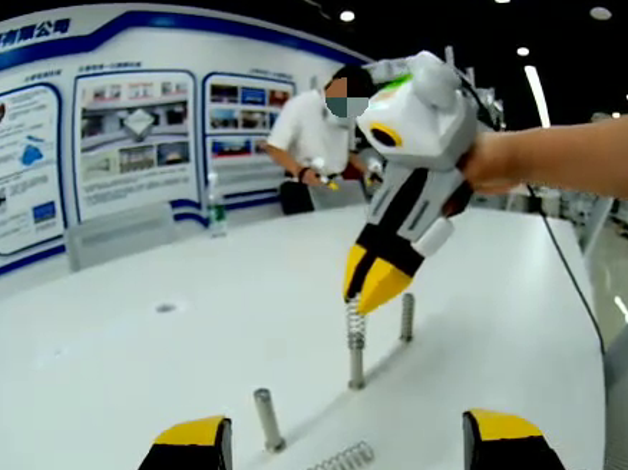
<question>The small coiled steel spring at x=357, y=325 — depth? A rough figure will do.</question>
<answer>25 cm.</answer>
<question>Between the spot at x=165, y=60 and the spot at x=336, y=464, which is further from where the shot was taken?</question>
<answer>The spot at x=165, y=60.</answer>
<question>distance from camera to the spot at x=395, y=270? A rough figure will do.</question>
<answer>21 cm.</answer>
<question>distance camera the spot at x=161, y=58
A rough figure will do.</question>
<answer>179 cm.</answer>
<question>When you look at this picture and think about how far things are from the camera, which would you say is nearer, the spot at x=247, y=131 or the spot at x=561, y=324?</question>
<answer>The spot at x=561, y=324.</answer>
<question>What is the distance between the camera and the spot at x=195, y=63? A rough figure will do.</question>
<answer>198 cm.</answer>
<question>Distance between the small coiled steel spring at x=357, y=325 and the spot at x=395, y=270 please
A rough figure will do.</question>
<answer>7 cm.</answer>
